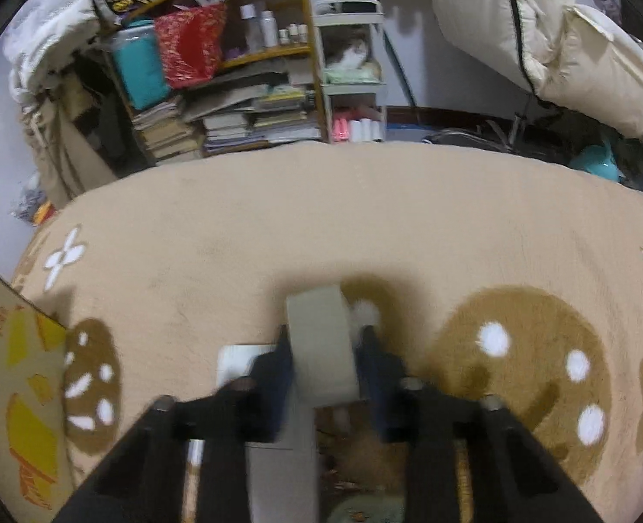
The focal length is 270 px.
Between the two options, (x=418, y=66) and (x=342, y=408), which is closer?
(x=342, y=408)

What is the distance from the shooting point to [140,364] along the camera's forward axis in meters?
0.137

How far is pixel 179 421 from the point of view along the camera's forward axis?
6.2 cm

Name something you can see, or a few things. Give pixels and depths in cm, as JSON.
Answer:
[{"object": "rug", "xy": [414, 219], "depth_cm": 18.1}]

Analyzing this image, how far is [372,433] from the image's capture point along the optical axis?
0.110 metres

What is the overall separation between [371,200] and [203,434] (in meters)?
0.181

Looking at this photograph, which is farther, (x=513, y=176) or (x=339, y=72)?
(x=339, y=72)

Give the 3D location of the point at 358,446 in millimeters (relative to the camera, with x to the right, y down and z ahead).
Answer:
(18, 90, 107)

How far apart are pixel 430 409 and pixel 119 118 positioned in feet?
3.981

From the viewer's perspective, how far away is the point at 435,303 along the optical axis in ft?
0.469

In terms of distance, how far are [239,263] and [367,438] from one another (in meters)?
0.133

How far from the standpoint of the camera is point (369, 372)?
0.087 metres

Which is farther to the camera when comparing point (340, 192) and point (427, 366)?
point (340, 192)

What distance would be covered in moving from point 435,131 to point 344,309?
117.9cm

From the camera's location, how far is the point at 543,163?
0.221 m

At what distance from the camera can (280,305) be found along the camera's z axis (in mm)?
155

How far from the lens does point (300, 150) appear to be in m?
0.247

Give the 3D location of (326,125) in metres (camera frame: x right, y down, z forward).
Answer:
(0.017, -0.455, 0.812)
